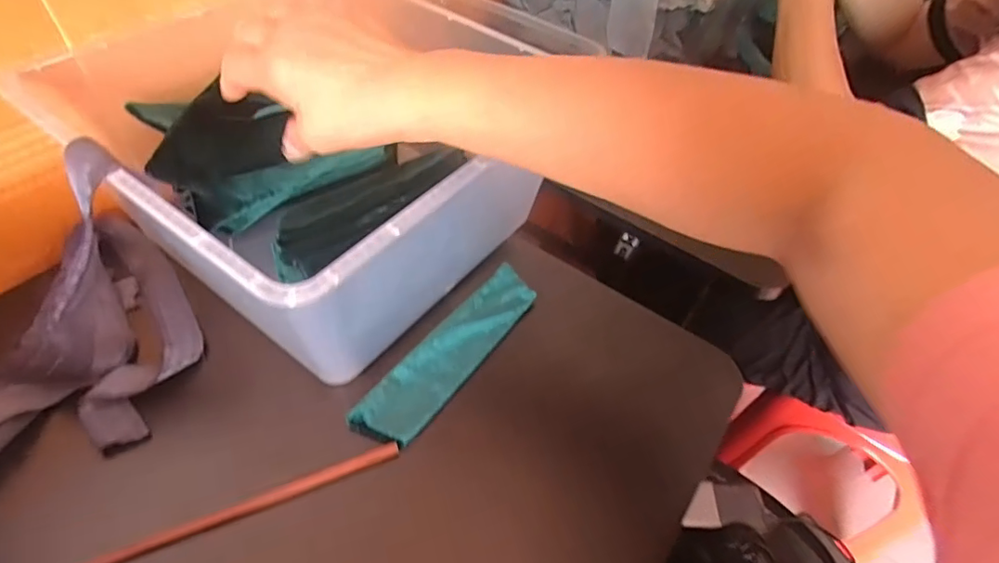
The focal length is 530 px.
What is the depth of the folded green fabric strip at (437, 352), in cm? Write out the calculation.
Edge pixels: (369, 436), (525, 282)
Physical span ≈ 16.5 cm
Apparent span = sqrt((525 - 369)^2 + (436 - 282)^2) = 219 px
Distance from the camera = focal length * physical span / apparent span = 530 * 16.5 / 219 = 39.9 cm
